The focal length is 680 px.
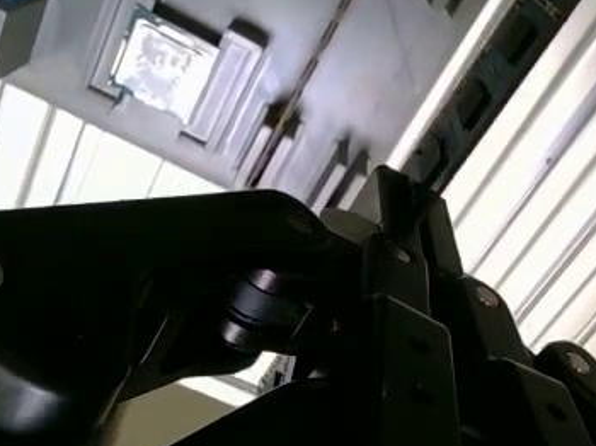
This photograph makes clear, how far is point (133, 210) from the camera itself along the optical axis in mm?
97

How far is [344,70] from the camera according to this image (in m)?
0.294

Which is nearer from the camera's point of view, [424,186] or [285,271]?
[285,271]

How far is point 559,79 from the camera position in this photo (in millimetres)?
292

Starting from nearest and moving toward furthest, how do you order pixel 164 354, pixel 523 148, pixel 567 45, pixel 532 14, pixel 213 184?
pixel 164 354
pixel 532 14
pixel 567 45
pixel 523 148
pixel 213 184

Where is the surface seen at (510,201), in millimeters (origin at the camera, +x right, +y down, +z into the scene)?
(104, -10, 323)

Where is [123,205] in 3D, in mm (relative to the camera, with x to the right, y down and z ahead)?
(-24, -2, 97)

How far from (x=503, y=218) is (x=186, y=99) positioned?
16.1 cm

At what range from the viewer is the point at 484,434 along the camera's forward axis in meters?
0.090

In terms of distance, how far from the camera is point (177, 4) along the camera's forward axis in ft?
0.947

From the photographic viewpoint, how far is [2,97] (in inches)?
12.76

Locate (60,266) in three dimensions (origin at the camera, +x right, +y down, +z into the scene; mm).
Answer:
(-28, 5, 82)

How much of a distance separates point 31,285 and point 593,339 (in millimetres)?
343

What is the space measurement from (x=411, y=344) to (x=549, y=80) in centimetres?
23.9

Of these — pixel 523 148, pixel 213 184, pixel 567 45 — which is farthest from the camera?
pixel 213 184

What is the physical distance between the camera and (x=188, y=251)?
0.309ft

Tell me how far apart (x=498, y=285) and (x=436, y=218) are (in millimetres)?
217

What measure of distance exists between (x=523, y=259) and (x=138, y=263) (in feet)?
0.931

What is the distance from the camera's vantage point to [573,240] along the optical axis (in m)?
0.329

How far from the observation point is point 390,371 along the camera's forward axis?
81 mm

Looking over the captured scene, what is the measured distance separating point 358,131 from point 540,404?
230 mm

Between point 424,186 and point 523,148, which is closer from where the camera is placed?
point 424,186

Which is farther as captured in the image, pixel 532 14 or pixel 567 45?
pixel 567 45
